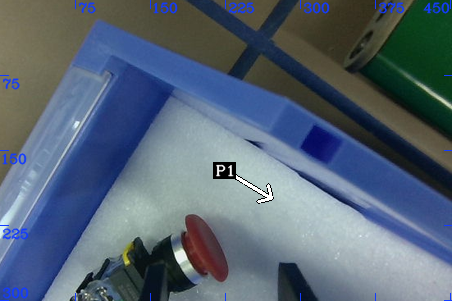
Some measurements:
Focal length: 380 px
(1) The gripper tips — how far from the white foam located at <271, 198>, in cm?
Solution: around 8 centimeters
